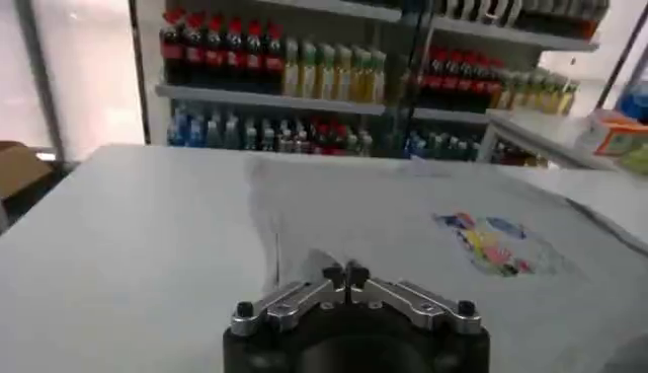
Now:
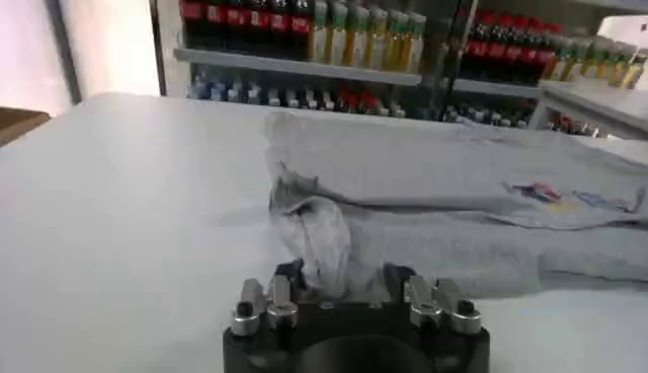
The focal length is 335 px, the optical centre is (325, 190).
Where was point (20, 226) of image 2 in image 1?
[71, 268]
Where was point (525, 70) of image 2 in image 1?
[476, 100]
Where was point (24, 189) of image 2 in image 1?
[65, 237]
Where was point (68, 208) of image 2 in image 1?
[102, 252]
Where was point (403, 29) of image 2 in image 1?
[367, 65]
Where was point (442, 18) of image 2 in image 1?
[401, 55]
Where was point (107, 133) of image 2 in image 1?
[118, 184]
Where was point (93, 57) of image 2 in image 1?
[72, 88]
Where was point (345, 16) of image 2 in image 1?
[314, 55]
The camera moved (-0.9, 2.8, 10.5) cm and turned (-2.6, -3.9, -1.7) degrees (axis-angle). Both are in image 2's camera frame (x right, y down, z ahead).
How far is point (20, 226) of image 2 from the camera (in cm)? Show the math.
Same point in image 1: (71, 268)
Lens distortion: small
Corrected for the turn = (71, 268) rotated by (2.6, 3.9, 1.7) degrees = (105, 242)
Parallax in x = 105 - 20 = 85 px
Pixels from centre = 105 - 325 = -220 px
Depth = (focal length * move right - pixels from centre * move ahead) / parallax = (335 * (-0.9) - (-220) * 10.5) / 85 = (-301.5 - (-2310)) / 85 = 2008.5 / 85 = 23.6 cm
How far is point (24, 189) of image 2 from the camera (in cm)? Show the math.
Same point in image 1: (65, 237)
Lens distortion: small
Corrected for the turn = (65, 237) rotated by (2.6, 3.9, 1.7) degrees = (100, 213)
Parallax in x = 100 - 24 = 76 px
Pixels from centre = 100 - 325 = -225 px
Depth = (focal length * move right - pixels from centre * move ahead) / parallax = (335 * (-0.9) - (-225) * 10.5) / 76 = (-301.5 - (-2362.5)) / 76 = 2061 / 76 = 27.1 cm
